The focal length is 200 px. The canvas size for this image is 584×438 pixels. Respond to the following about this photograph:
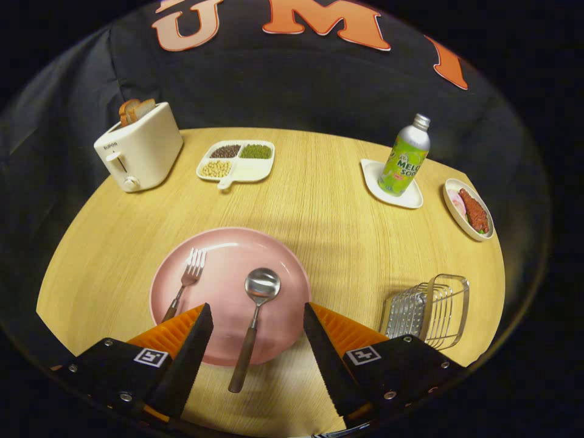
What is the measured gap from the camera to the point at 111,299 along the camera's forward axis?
0.632 ft

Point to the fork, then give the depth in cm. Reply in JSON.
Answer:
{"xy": [187, 279], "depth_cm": 22.7}

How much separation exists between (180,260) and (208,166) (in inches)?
9.97

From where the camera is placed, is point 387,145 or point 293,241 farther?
point 387,145

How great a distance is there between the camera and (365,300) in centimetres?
24.3

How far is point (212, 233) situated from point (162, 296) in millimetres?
124

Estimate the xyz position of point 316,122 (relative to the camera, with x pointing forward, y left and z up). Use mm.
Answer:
(592, -93, 367)

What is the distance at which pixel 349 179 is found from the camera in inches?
15.94

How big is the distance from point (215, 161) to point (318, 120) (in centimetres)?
39.1

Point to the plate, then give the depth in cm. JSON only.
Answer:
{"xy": [284, 255], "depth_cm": 25.9}

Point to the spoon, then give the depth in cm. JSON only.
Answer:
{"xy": [253, 325], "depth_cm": 20.1}

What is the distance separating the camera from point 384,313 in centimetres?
22.9

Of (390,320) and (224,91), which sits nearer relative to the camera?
(390,320)

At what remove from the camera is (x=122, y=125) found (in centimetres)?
25.7

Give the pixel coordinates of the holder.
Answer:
(429, 310)

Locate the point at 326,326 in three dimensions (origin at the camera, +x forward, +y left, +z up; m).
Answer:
(0.108, -0.025, -0.077)

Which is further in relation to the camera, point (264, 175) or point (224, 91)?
point (224, 91)

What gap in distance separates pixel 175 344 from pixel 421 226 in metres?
0.41

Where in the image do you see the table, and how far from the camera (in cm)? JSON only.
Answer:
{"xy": [326, 201], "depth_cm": 35.8}

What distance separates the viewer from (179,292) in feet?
0.67

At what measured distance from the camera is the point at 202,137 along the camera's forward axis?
1.683 ft

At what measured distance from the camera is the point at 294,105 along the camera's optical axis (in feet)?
1.81
